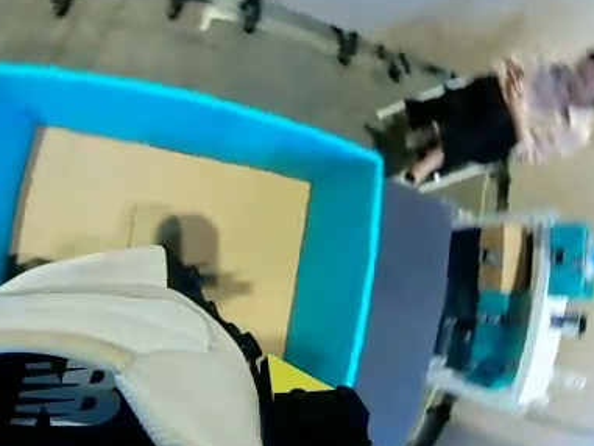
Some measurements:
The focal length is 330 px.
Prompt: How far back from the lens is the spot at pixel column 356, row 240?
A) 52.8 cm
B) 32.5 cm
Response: B

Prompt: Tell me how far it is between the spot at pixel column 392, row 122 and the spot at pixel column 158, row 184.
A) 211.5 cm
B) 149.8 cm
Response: B

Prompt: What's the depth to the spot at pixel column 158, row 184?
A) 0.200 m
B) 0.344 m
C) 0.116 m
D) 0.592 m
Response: B

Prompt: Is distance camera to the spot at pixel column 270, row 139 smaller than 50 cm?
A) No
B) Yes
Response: B

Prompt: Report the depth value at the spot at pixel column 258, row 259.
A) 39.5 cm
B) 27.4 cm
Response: A

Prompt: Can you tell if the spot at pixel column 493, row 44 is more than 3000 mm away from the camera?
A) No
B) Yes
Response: A

